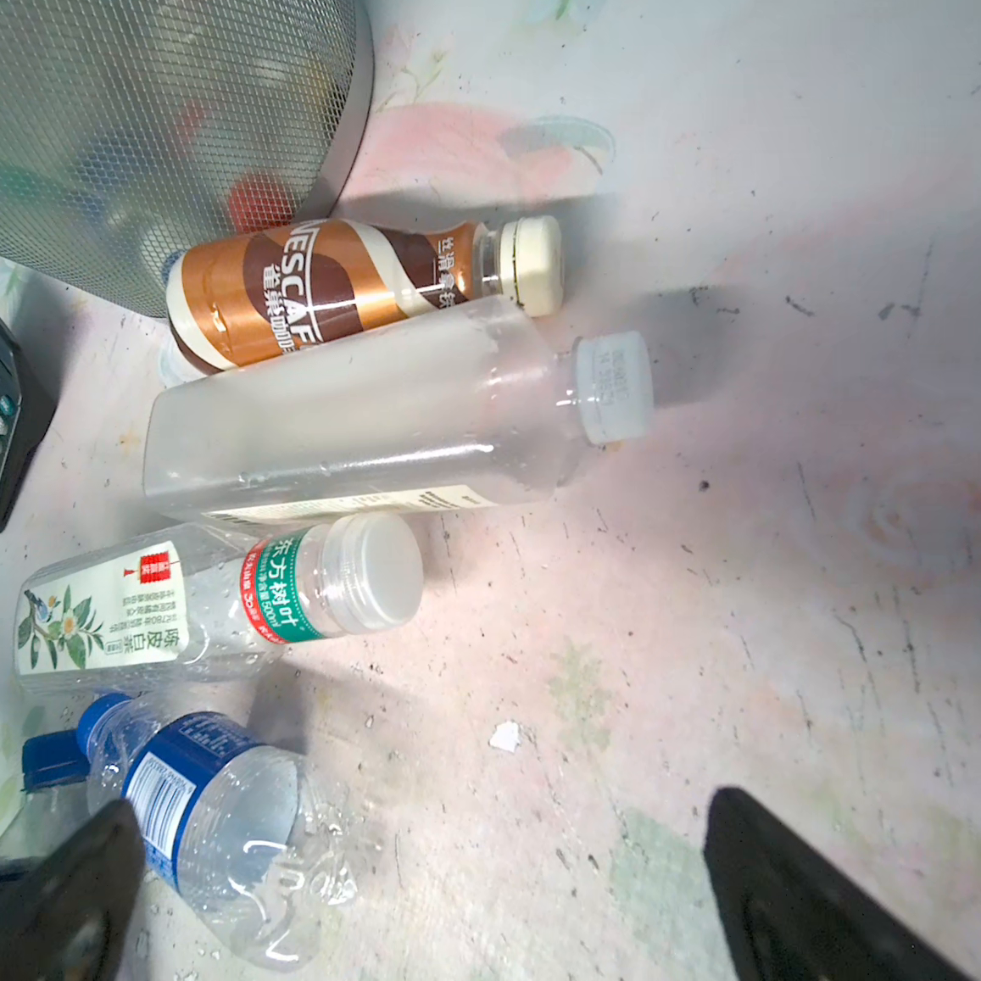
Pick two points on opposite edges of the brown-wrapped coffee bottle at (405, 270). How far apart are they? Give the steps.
Actual size ≈ 16.2 cm
Opposite edges: (169, 313), (557, 244)
Size in the image = sqrt((557 - 169)^2 + (313 - 244)^2) = 394 px
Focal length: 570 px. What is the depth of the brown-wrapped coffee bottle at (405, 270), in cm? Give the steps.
Depth = focal length * actual size / size in the image = 570 * 16.2 / 394 = 23.4 cm
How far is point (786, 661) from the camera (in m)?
0.170
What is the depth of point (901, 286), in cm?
17.1
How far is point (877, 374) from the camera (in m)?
0.170
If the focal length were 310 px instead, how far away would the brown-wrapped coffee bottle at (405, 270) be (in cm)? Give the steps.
Depth = focal length * actual size / size in the image = 310 * 16.2 / 394 = 12.7 cm
